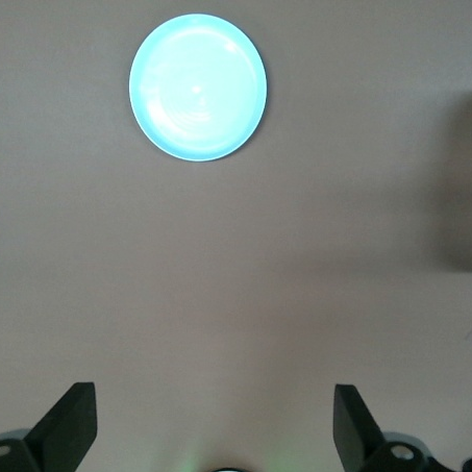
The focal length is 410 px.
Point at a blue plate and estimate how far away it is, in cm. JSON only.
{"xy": [198, 78], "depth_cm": 54.4}
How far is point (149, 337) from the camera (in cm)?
65.5
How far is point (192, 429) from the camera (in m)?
0.697
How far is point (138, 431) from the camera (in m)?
0.703
